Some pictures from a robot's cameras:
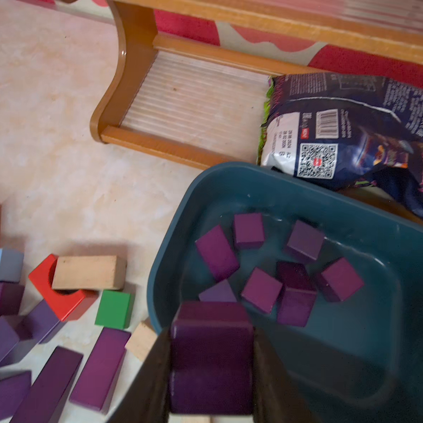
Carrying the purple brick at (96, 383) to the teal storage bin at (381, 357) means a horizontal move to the right in the frame.
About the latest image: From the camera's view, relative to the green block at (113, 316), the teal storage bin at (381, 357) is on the right.
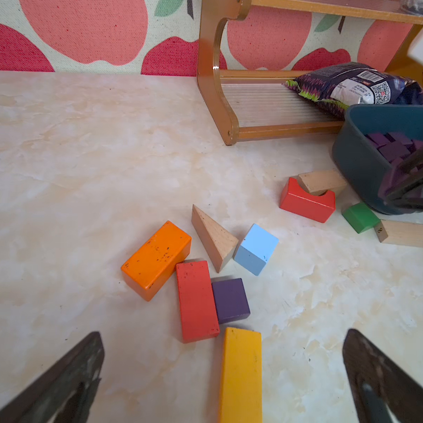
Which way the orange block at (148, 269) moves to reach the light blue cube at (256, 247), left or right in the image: right.
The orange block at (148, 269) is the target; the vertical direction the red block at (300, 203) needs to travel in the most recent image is down.
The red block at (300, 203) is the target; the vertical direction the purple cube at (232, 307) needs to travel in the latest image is up.
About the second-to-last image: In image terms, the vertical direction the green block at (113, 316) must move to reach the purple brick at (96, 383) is down.
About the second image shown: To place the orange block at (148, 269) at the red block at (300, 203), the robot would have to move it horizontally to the right in the image.
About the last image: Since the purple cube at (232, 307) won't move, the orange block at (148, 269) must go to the right in the image to meet it.
